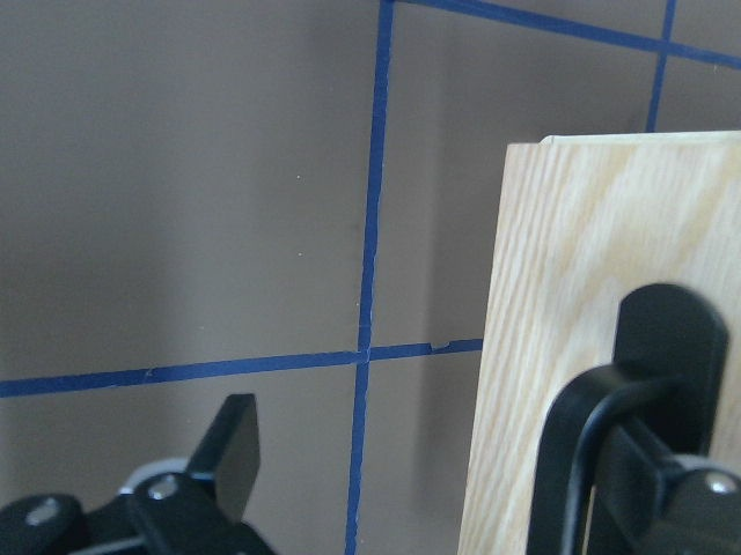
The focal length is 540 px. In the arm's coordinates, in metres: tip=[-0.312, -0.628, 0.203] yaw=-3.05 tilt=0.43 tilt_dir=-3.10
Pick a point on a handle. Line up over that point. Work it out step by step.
Handle: at (584, 452)
Spot straight below the gripper: (271, 272)
Gap right in the image ≈ 0.026 m
Gap up in the image ≈ 0.000 m
Image right, in the arm's axes = (cos(yaw), sin(yaw)) = (cos(-3.05), sin(-3.05)) = (-0.996, -0.091)
Image up, in the arm's axes = (-sin(yaw), cos(yaw)) = (0.091, -0.996)
Move = gap right · image right + gap up · image up = 0.026 · (-0.996, -0.091) + 0.000 · (0.091, -0.996) = (-0.026, -0.002) m
Target = tip + move = (-0.312, -0.628) + (-0.026, -0.002) = (-0.338, -0.630) m
Length of the move = √((-0.026)² + (-0.002)²) = 0.026 m
Lined up before the move (within 0.02 m)? 0.026 ≥ 0.02, so no
